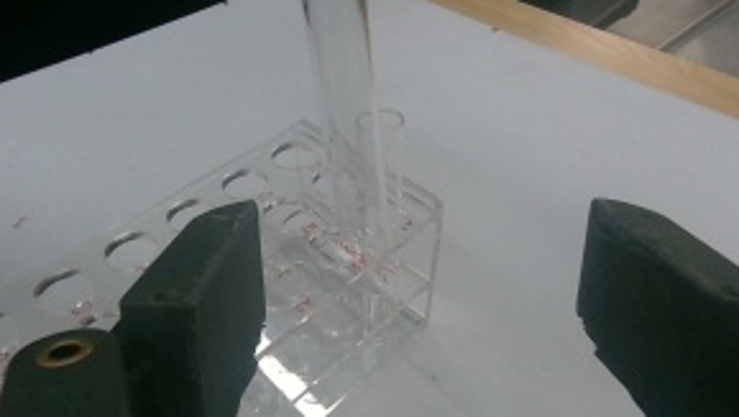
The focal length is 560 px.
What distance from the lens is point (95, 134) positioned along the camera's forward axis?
358mm

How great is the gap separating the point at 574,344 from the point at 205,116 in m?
0.266

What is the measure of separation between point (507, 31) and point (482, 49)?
3.30 inches

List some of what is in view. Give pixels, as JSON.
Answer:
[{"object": "clear plastic tube rack", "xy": [341, 308]}, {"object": "held tube", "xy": [333, 26]}]

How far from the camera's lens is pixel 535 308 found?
254 millimetres

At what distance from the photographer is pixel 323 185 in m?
0.216

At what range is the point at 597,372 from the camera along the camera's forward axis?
0.229 meters

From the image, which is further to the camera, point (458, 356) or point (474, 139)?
point (474, 139)

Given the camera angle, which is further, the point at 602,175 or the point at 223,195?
the point at 602,175

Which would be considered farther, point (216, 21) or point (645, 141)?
point (216, 21)

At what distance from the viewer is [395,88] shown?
1.299 ft

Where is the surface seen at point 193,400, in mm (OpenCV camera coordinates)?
(-23, 25, 73)

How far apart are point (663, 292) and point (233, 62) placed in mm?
393

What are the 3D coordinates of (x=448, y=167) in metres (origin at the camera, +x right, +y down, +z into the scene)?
(0.047, -0.024, 0.331)

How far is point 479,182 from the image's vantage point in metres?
0.320

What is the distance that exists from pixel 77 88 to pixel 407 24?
25.5cm

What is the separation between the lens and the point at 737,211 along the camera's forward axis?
30.0cm

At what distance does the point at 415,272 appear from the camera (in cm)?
23.9
